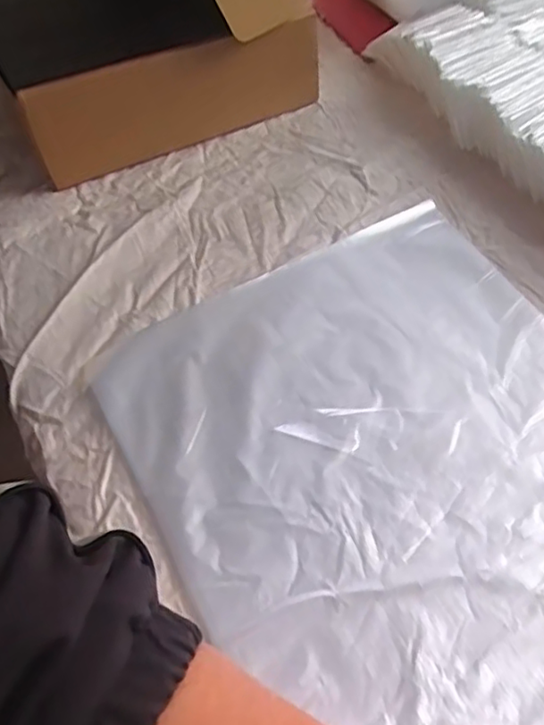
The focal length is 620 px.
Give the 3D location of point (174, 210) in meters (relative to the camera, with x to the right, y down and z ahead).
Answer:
(-0.078, -0.125, 0.522)

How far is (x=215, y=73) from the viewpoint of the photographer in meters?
0.519

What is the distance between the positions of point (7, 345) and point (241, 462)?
7.93 inches

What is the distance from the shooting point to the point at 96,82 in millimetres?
491

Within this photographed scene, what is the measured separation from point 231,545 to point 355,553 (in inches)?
2.78

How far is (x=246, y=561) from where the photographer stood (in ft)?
1.170

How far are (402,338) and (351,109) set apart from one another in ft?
0.904

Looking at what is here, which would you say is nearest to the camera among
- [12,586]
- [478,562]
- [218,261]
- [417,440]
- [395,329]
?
[12,586]

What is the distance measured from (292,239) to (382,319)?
107 mm

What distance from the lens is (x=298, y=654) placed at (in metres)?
0.326

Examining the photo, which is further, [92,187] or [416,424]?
[92,187]

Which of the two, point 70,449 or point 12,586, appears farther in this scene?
point 70,449

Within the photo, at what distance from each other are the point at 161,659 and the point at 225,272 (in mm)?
294

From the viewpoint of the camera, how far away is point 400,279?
460mm

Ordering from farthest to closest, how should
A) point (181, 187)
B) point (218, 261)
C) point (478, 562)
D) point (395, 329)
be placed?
point (181, 187), point (218, 261), point (395, 329), point (478, 562)

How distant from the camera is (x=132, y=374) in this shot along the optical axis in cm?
43.7

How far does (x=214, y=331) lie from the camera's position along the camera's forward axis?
446mm

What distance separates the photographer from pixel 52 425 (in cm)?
42.5

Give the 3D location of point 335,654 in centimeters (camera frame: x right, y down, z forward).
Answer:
(3.4, 15.1, 32.5)

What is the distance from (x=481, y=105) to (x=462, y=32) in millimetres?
95

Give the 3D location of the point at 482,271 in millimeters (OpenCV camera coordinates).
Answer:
(161, -70, 460)

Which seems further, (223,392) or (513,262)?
(513,262)

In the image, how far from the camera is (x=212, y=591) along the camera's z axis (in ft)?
1.157
